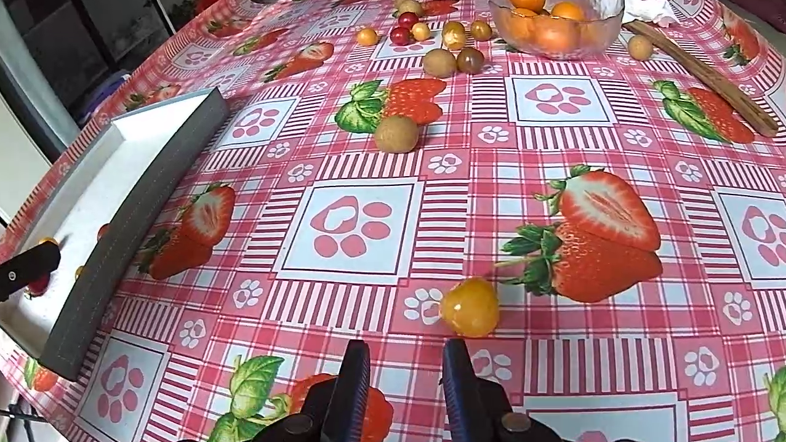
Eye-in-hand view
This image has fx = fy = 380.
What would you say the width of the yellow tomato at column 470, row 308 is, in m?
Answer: It's about 0.024 metres across.
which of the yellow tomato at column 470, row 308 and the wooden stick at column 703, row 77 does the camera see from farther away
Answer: The wooden stick sits farther back.
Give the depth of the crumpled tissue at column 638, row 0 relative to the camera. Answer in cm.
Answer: 27.8 centimetres, roughly.
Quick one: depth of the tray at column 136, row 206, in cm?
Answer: Depth: 23.5 centimetres.
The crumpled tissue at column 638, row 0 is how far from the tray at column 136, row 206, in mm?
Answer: My estimate is 517 millimetres.
